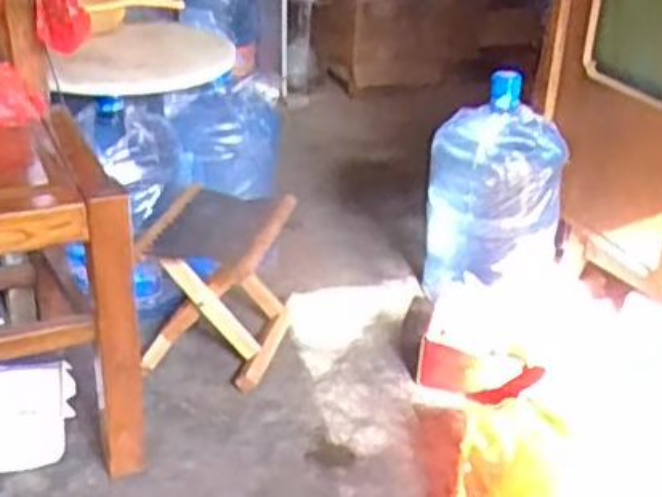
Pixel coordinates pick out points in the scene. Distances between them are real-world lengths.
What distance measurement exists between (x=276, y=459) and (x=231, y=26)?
57.15 inches

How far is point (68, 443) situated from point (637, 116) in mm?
1093

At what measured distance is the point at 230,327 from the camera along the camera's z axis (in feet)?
5.344

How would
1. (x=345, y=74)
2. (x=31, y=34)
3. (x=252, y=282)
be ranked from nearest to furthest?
1. (x=31, y=34)
2. (x=252, y=282)
3. (x=345, y=74)

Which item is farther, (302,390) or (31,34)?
(302,390)

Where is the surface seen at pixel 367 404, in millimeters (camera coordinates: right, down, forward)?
(63, 266, 1557)

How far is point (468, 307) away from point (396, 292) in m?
0.227

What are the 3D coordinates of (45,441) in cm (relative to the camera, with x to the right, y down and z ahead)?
(-46.2, 31.3, 146.4)

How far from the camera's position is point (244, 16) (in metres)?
2.509

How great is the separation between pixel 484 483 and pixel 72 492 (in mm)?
608

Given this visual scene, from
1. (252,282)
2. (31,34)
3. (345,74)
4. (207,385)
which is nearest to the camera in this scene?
(31,34)

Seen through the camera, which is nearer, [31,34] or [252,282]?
[31,34]

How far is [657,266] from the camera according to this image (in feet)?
5.241

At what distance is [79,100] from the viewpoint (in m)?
1.545

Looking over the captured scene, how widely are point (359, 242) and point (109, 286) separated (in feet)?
3.242

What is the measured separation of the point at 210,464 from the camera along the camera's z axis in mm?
1409

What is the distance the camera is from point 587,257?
1.814m

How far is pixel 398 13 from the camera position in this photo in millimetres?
2740

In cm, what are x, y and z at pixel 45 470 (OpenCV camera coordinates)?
(-43.7, 34.0, 138.5)

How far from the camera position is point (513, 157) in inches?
64.88

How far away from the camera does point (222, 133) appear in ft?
5.532

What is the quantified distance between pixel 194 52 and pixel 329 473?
843 millimetres
